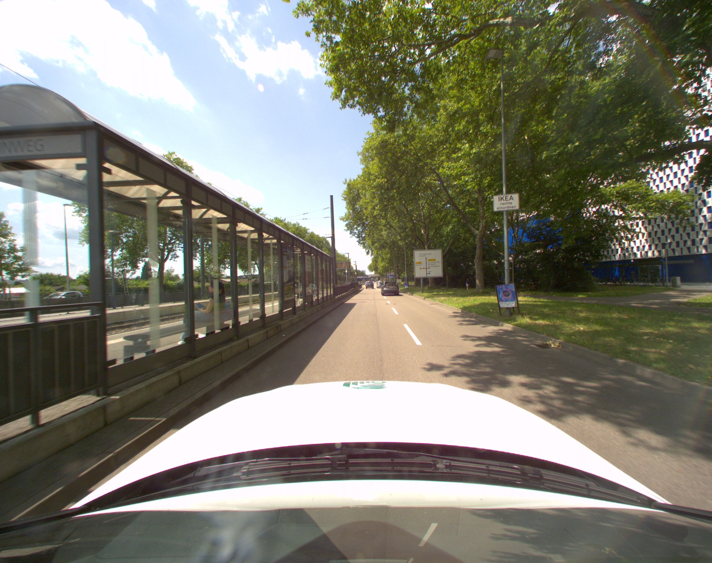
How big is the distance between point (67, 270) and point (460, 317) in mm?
36399

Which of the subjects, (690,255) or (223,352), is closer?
(223,352)

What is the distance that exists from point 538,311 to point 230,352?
35.6 feet

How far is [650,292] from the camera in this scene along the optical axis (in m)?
20.7

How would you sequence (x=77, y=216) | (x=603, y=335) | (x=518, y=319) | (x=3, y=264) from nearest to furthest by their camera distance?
(x=603, y=335) → (x=518, y=319) → (x=3, y=264) → (x=77, y=216)

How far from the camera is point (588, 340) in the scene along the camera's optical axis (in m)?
5.88

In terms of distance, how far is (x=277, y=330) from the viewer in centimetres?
734

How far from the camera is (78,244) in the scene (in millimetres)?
31494

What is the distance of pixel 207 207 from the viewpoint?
4741 millimetres

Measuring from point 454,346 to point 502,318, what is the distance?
4.39 metres

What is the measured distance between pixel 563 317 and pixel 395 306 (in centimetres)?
894

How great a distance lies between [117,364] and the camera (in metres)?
2.95

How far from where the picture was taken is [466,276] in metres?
51.3

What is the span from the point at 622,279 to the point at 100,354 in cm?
4230

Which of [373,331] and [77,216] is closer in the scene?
[373,331]

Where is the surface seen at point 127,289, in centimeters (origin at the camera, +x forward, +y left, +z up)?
(3553, 3122, -120)

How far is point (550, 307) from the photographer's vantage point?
37.6 feet

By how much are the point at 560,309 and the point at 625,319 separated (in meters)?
2.91

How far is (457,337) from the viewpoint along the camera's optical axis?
7112 millimetres

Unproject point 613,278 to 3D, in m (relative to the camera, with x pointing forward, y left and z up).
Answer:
(37.70, -35.72, 0.21)

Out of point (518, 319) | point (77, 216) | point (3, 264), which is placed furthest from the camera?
point (77, 216)

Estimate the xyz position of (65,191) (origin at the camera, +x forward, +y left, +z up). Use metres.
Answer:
(4.09, 4.54, 1.34)

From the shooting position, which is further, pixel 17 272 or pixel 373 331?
pixel 17 272
